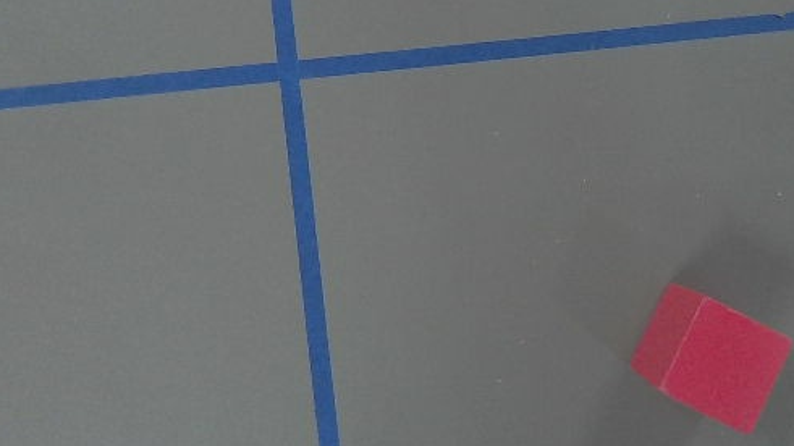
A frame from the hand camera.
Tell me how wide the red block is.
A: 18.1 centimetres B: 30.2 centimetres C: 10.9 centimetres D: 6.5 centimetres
D: 6.5 centimetres
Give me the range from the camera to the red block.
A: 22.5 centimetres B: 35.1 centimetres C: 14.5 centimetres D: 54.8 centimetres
B: 35.1 centimetres
